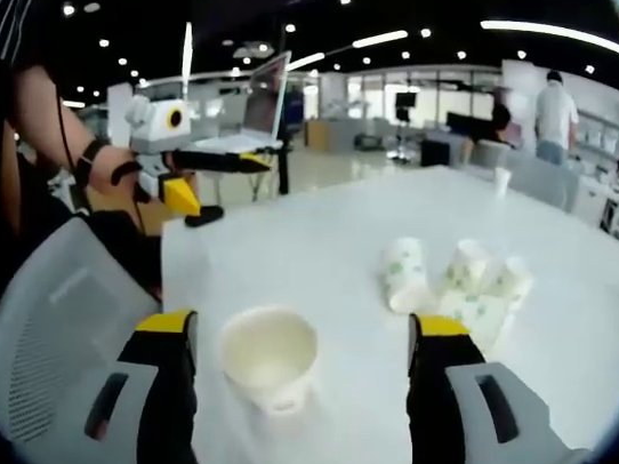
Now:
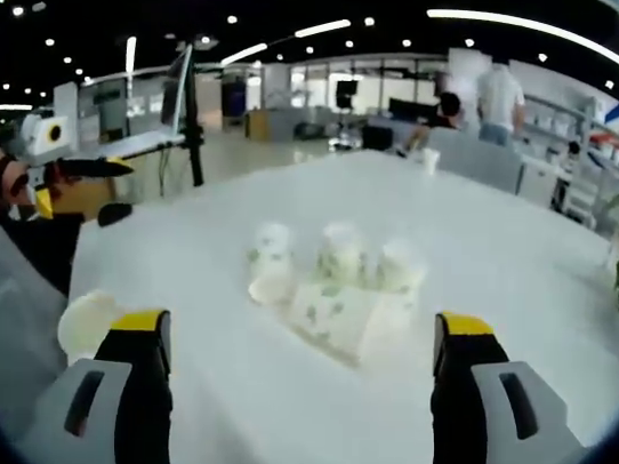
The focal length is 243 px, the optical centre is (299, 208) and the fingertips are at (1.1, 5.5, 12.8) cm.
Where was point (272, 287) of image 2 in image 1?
[413, 296]
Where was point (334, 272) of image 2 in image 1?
[464, 282]
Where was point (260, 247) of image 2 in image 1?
[402, 260]
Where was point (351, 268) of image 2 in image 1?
[479, 278]
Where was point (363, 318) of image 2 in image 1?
[499, 320]
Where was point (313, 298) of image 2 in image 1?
[458, 304]
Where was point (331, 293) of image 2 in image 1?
[473, 299]
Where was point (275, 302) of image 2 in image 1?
[408, 310]
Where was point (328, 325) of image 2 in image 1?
[473, 326]
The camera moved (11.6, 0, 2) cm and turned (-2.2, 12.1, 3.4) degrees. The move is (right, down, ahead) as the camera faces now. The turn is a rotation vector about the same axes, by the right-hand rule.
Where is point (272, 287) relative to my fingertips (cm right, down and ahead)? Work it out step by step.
In image 1: (413, 296)
Lens distortion: too large to triangulate
Estimated depth ≈ 26.3 cm
Right of the camera ≈ -3.1 cm
Down from the camera ≈ 8.9 cm
Offset = (right, down, depth) - fingertips = (-3.1, 8.9, 26.3) - (1.1, 5.5, 12.8) = (-4.2, 3.4, 13.5) cm
Between the fingers? no
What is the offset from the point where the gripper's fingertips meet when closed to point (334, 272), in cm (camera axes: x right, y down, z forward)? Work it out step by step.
In image 1: (464, 282)
Lens distortion: too large to triangulate
Estimated depth ≈ 26.7 cm
Right of the camera ≈ 3.9 cm
Down from the camera ≈ 7.2 cm
Offset = (right, down, depth) - fingertips = (3.9, 7.2, 26.7) - (1.1, 5.5, 12.8) = (2.8, 1.7, 13.9) cm
Between the fingers? no
